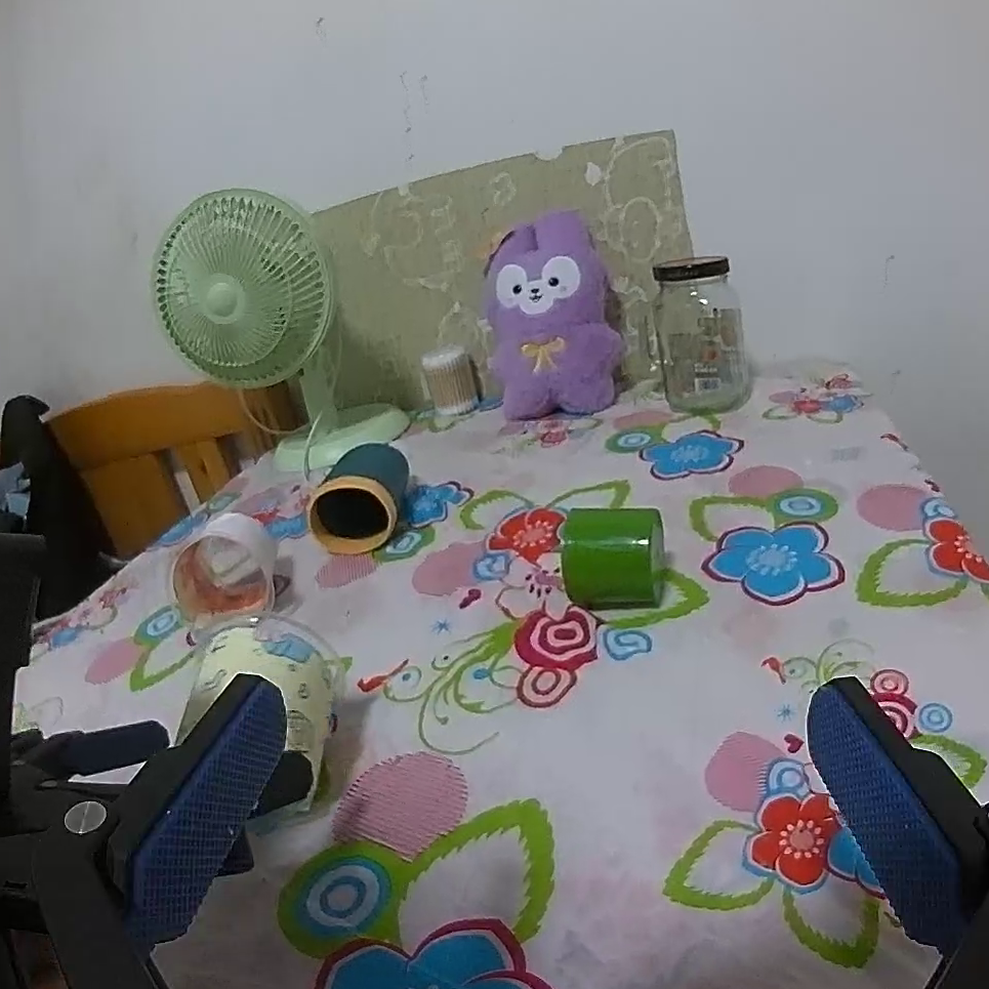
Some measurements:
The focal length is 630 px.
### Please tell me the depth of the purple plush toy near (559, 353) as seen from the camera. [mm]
624

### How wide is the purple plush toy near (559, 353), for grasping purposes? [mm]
120

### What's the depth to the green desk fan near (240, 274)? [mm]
547

